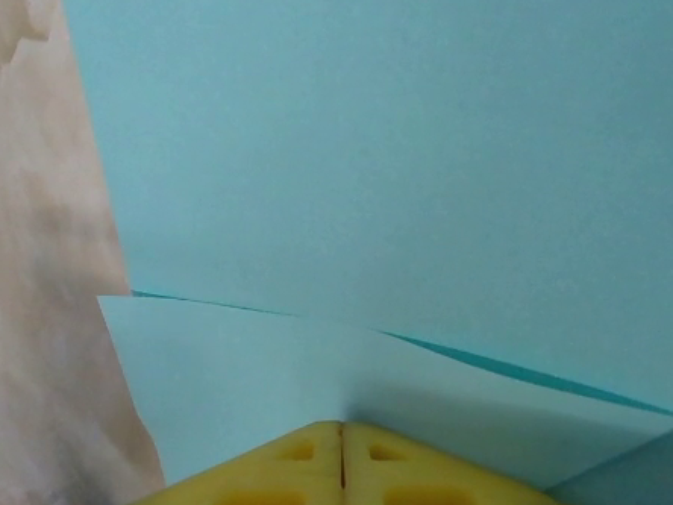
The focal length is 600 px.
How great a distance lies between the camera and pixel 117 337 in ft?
0.477

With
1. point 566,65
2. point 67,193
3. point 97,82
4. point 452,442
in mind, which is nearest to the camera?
point 566,65

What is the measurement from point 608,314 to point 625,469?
0.69 inches

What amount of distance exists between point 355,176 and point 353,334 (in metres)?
0.024

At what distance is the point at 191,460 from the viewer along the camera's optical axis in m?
0.136

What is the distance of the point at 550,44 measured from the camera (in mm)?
59

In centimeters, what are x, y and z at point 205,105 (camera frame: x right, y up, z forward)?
(-2.3, 2.5, 10.1)

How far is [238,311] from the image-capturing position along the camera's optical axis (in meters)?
0.109

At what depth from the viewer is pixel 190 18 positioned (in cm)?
9.9

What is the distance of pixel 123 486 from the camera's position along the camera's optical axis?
0.553 feet

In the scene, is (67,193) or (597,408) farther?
(67,193)

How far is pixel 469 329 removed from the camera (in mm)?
74

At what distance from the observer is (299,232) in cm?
9.3

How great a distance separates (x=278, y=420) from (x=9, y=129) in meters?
0.121

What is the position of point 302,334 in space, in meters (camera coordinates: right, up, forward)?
(-0.006, -0.013, 0.098)

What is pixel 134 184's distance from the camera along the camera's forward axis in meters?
0.124

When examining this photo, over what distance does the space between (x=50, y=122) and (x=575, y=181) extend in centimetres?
13.1

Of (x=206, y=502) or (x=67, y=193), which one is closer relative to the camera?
(x=206, y=502)

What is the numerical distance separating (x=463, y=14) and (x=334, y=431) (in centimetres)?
5.8

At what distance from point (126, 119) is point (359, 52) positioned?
0.064 meters

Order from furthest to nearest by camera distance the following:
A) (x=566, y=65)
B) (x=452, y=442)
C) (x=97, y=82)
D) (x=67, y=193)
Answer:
(x=67, y=193), (x=97, y=82), (x=452, y=442), (x=566, y=65)

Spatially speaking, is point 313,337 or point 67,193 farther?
point 67,193

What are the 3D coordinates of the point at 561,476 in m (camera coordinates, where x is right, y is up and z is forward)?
(0.026, -0.026, 0.071)
